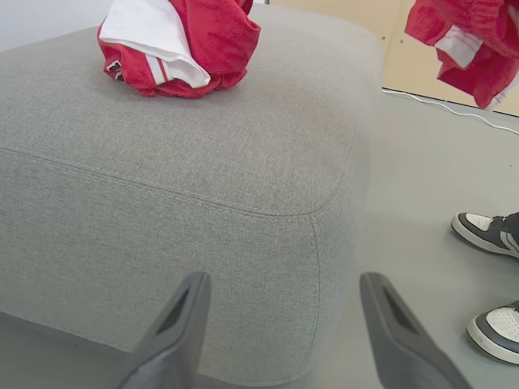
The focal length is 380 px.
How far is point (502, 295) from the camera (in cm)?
77.6
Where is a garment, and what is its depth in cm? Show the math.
Position in the image: (177, 35)
Edge pixels: (98, 30), (259, 30)
Size in pixels = 259 - 98 = 161 px
Real size ≈ 15.3 cm
Depth = focal length · real size / size in pixels = 380 · 15.3 / 161 = 36.1 cm
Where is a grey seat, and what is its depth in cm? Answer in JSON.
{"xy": [70, 189], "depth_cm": 32.8}
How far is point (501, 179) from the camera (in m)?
1.21
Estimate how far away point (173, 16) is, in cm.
37.0
